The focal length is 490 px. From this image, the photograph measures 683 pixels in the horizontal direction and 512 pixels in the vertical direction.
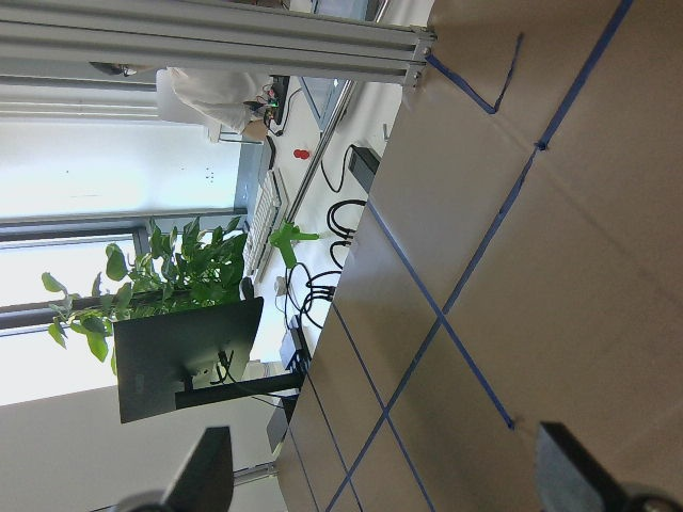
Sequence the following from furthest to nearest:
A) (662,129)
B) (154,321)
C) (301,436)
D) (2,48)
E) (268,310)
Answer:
(268,310) > (301,436) > (154,321) > (2,48) > (662,129)

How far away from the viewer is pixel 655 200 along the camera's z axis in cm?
37.7

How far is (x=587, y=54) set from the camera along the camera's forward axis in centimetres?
41.7

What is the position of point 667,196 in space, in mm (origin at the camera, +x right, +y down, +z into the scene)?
(240, -42, 368)

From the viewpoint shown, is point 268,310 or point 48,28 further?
point 268,310

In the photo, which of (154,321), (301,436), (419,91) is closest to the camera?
(419,91)

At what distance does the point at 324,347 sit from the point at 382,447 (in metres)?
0.25

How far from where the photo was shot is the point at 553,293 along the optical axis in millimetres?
473

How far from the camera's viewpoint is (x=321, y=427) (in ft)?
3.48

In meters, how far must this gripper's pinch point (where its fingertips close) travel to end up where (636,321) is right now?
0.33

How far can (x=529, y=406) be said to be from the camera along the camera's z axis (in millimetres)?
512

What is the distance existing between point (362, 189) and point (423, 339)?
1.149 feet

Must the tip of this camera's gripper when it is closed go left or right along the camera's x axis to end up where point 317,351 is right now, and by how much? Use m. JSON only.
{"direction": "left", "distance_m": 0.073}

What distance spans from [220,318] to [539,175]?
0.82 meters

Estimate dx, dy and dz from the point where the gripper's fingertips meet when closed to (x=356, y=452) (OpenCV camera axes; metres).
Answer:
(0.007, 0.309, 0.752)

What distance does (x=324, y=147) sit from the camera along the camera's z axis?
3.048ft

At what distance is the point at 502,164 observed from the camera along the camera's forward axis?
1.695ft

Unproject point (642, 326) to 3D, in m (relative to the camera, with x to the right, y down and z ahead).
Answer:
(0.237, 0.059, 0.395)

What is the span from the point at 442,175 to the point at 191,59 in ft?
1.02

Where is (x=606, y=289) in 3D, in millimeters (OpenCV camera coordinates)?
(222, 31, 421)

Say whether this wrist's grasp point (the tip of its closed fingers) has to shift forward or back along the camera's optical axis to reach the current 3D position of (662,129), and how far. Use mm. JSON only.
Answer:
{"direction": "forward", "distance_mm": 207}

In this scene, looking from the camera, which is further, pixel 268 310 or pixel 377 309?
pixel 268 310

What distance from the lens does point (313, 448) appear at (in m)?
1.12

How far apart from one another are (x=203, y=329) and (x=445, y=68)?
784 mm

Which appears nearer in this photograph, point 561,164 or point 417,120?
point 561,164

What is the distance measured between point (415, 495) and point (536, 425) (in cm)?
31.0

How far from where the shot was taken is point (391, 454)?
791 millimetres
